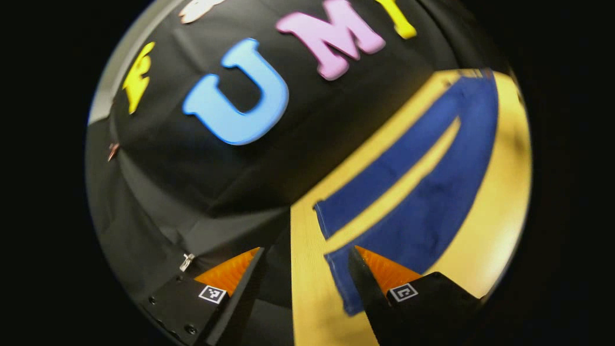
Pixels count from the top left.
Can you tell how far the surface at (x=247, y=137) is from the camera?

around 46.9 centimeters

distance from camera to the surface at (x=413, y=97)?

around 54.6 centimeters

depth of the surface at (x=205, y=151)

around 45.2 centimeters

